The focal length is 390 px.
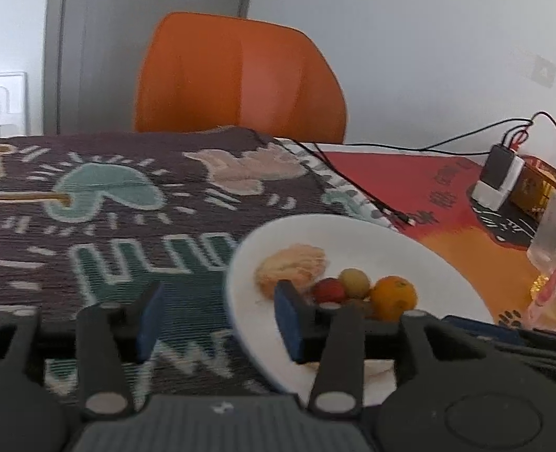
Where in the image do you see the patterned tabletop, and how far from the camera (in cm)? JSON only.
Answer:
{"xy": [122, 224], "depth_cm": 31.7}

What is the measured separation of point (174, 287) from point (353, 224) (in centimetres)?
16.3

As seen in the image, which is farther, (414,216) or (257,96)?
(257,96)

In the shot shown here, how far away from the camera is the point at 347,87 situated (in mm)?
1172

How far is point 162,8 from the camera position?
4.590ft

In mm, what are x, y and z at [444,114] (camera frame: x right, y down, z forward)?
(432, -271, 903)

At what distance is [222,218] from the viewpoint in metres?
0.359

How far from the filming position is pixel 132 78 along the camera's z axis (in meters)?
1.510

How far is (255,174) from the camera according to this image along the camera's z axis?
1.448 ft

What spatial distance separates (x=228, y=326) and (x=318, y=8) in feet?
4.187

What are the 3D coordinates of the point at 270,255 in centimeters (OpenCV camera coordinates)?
(-0.5, 2.2, 29.3)

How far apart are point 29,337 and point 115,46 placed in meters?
1.640

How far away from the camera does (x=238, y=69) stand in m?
0.773

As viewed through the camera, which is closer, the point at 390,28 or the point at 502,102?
the point at 502,102

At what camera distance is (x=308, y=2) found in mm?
1243

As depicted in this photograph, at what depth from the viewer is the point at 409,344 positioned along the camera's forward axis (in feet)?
0.285

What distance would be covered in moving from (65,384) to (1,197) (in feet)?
0.691

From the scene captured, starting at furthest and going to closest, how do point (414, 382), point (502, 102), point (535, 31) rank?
point (502, 102) → point (535, 31) → point (414, 382)
